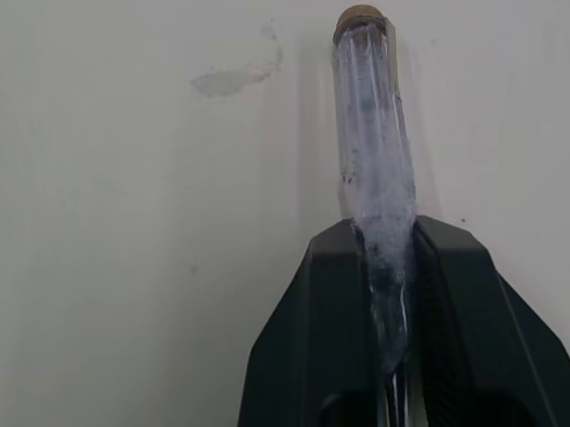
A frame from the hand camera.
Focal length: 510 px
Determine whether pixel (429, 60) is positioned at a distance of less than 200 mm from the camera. yep
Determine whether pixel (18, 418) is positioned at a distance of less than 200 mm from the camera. yep
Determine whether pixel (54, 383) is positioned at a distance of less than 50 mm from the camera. nope
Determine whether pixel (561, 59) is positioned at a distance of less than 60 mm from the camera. nope
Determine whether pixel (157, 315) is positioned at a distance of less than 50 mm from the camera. nope
